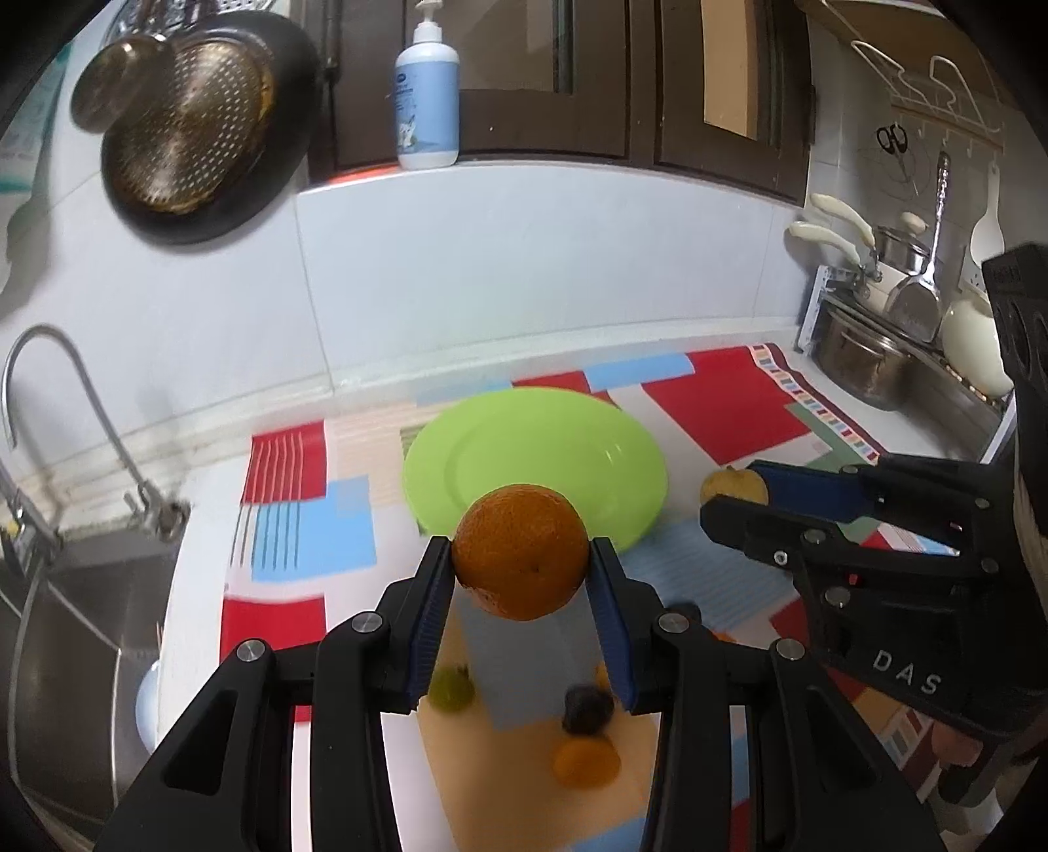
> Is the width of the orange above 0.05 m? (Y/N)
N
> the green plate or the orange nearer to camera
The orange
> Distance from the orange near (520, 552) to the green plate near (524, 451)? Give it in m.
0.266 m
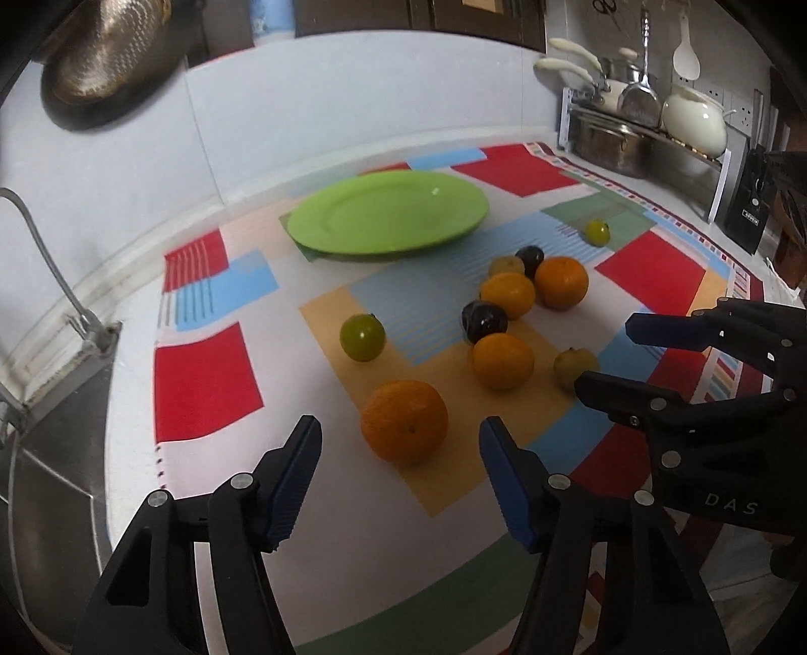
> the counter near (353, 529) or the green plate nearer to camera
The counter
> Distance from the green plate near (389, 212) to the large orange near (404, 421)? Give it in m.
0.267 m
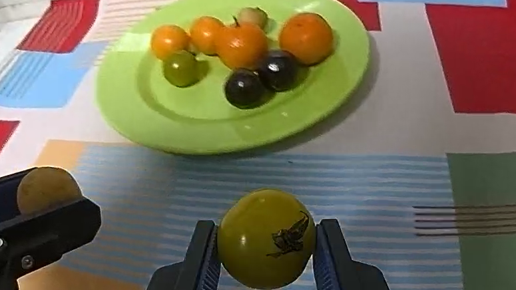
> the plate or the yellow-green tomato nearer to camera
The yellow-green tomato
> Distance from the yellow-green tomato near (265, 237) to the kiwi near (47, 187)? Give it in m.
0.088 m
